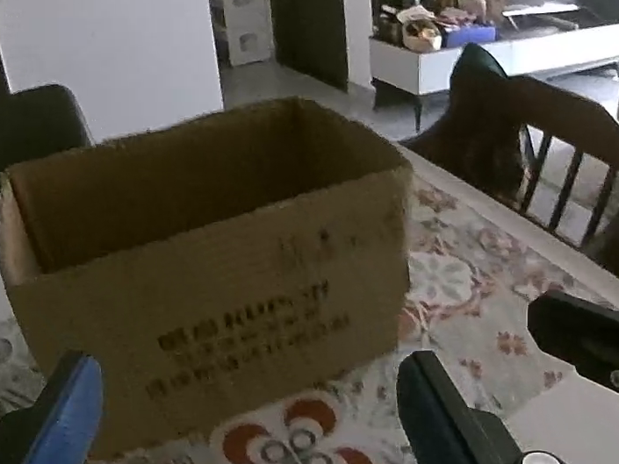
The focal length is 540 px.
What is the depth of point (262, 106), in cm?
39.9
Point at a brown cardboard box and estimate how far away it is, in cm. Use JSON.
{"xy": [228, 255], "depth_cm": 27.2}
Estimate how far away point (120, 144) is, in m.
0.37
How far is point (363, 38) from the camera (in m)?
2.66
